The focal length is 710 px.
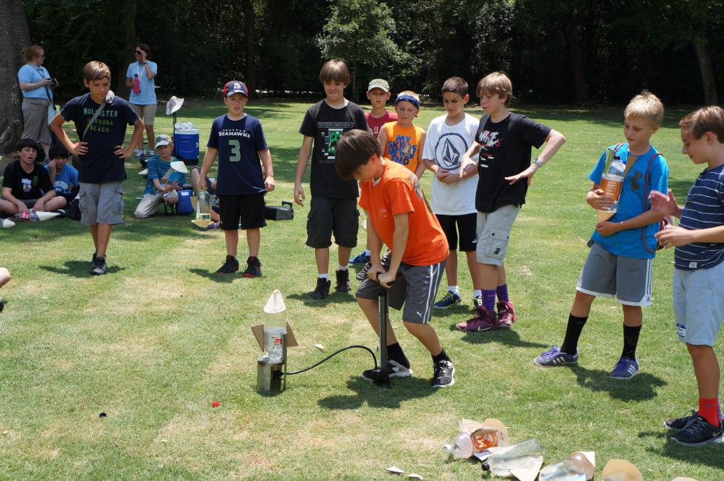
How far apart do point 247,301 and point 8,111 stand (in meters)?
9.66

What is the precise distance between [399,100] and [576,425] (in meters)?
3.66

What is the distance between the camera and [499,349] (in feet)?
17.7

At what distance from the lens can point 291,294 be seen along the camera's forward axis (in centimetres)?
673

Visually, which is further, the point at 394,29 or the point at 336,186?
the point at 394,29

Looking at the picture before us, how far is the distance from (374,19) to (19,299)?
104 feet

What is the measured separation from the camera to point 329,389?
15.1ft

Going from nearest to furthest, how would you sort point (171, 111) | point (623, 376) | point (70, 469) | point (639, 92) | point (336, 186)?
point (70, 469) < point (623, 376) < point (336, 186) < point (171, 111) < point (639, 92)

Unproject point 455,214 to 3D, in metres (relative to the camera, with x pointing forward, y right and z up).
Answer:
(6.25, 0.82, 0.23)

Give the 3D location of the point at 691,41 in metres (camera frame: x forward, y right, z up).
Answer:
(30.91, 14.33, 8.63)

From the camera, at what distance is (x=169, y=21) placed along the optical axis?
113 ft

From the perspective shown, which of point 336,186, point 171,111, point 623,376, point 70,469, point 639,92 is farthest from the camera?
point 639,92

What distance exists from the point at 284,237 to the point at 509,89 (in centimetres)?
428

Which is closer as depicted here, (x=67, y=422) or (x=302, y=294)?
(x=67, y=422)

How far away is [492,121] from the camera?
18.7 ft

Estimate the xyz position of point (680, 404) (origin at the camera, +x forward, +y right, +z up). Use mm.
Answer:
(4418, 1982, -1021)

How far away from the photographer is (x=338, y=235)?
6.77 meters

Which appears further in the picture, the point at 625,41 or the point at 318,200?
the point at 625,41

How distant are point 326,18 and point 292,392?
122ft

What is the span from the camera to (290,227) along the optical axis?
9672 mm

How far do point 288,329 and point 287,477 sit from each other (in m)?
1.25

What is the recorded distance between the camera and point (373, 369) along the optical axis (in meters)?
4.71

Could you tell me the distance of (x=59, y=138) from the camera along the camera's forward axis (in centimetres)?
712
